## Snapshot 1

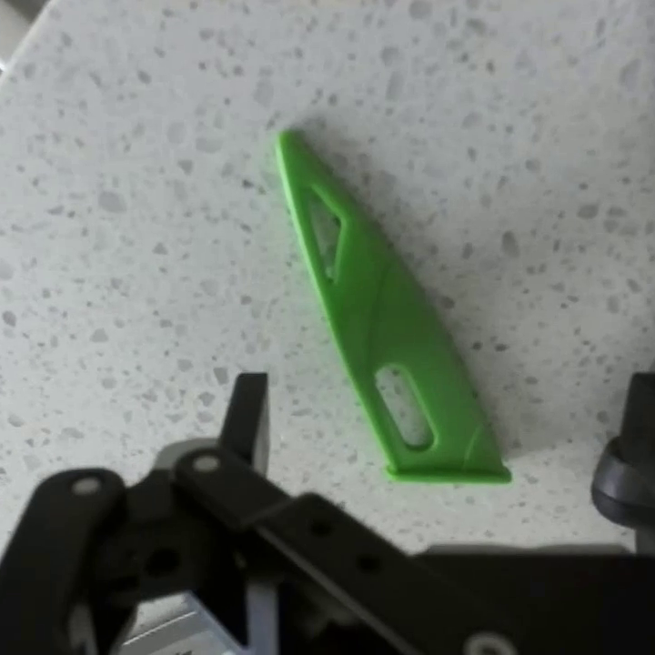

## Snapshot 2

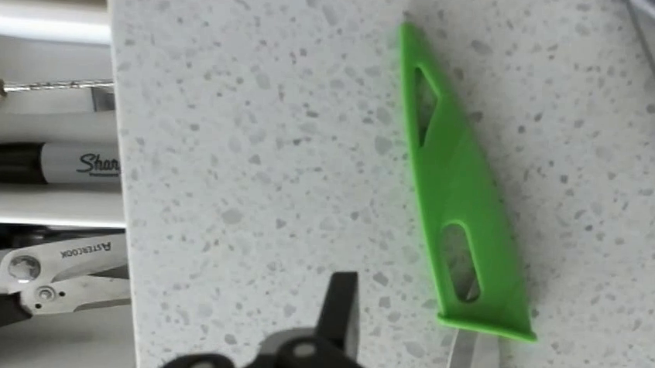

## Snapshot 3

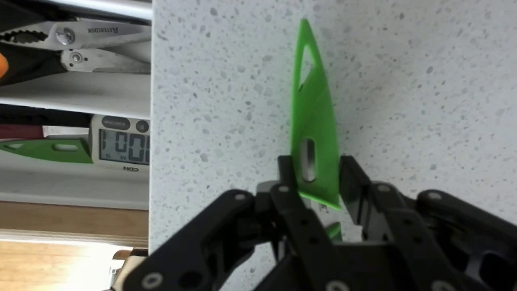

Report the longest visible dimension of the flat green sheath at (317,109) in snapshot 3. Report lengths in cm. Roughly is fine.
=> about 9 cm
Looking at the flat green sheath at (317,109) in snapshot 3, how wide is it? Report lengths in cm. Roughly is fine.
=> about 2 cm
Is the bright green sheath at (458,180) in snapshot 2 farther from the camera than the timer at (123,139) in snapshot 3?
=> no
